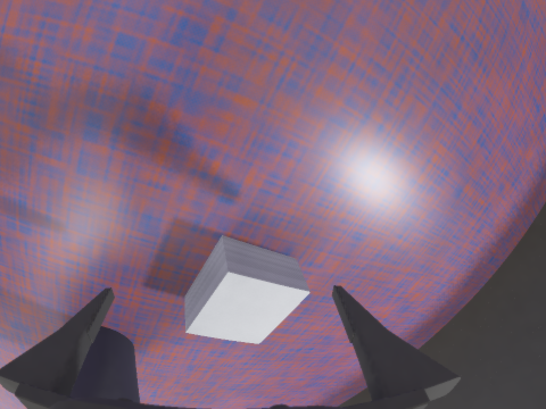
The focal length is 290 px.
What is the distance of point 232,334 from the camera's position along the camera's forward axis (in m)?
0.154

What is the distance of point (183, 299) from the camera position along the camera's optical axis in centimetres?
16.7

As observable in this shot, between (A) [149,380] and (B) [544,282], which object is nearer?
(A) [149,380]

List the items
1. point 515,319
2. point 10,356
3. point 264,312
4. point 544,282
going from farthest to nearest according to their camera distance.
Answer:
point 515,319 > point 544,282 > point 10,356 > point 264,312

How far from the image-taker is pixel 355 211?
16.0 centimetres

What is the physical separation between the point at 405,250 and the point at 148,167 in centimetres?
17.8

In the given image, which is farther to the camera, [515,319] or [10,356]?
[515,319]

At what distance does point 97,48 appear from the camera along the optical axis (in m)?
0.084

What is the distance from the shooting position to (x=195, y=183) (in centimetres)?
12.7

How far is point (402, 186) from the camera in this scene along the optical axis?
0.160 metres

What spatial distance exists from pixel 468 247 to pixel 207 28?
0.265m

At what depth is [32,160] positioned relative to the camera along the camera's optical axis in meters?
0.097

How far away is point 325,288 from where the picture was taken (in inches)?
7.61

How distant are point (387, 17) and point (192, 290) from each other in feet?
0.572

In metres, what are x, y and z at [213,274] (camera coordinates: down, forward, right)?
(0.035, 0.139, -0.029)

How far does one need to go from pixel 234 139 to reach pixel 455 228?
189mm

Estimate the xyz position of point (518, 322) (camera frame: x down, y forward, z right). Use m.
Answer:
(0.175, 0.303, 0.380)

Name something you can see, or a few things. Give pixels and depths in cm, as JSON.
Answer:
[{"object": "cup", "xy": [108, 368], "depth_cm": 14.1}, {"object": "block", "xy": [242, 292], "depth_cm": 13.5}]
